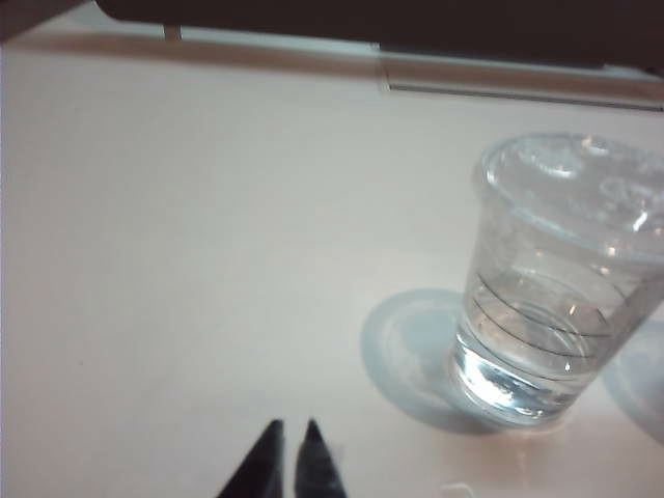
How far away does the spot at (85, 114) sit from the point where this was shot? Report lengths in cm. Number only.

47.7

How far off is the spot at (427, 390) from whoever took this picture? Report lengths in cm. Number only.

25.1

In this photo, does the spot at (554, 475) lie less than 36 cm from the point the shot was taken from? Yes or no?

Yes

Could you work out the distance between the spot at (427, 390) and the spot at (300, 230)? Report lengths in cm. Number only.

15.7

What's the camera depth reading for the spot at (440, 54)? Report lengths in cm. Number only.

73.4

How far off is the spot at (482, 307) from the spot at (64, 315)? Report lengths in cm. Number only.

22.9

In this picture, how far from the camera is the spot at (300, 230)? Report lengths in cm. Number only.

35.4

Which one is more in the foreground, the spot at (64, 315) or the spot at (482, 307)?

spot at (482, 307)

